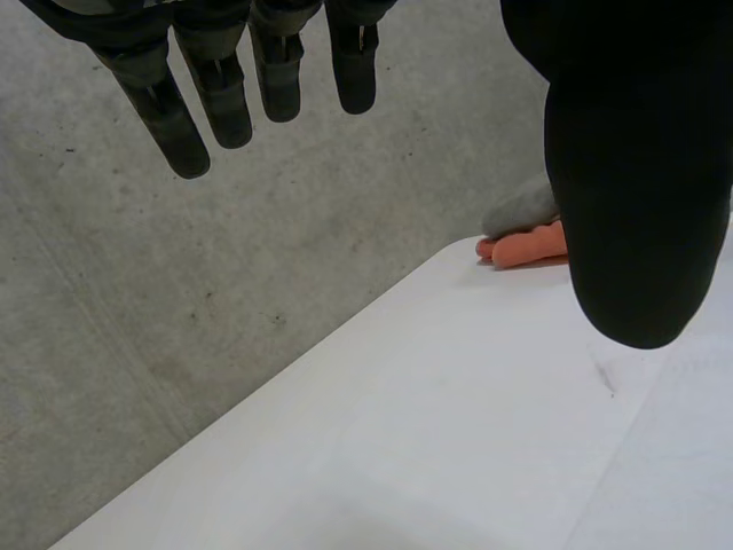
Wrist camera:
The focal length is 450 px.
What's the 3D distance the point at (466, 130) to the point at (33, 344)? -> 0.925 m
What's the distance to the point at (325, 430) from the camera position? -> 0.484 m
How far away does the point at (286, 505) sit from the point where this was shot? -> 0.395 m
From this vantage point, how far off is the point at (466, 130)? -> 1.054 m
